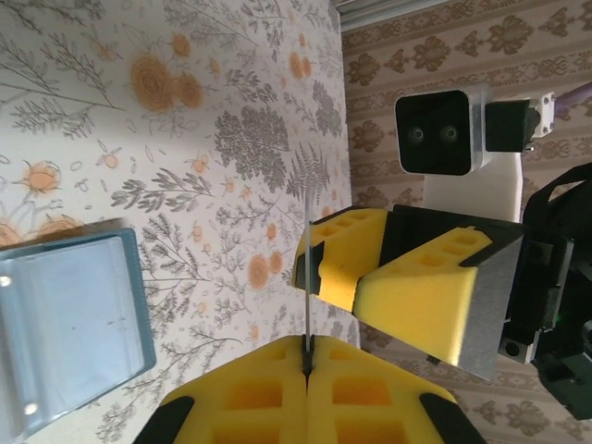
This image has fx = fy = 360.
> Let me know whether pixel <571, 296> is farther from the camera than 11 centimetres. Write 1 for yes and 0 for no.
1
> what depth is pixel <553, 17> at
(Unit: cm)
around 60.6 centimetres
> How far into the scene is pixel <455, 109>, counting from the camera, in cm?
around 16.5 centimetres
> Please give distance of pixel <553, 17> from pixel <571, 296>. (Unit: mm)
around 616 millimetres
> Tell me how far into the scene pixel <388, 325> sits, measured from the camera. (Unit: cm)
around 12.0 centimetres
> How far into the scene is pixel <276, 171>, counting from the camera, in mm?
around 457 millimetres
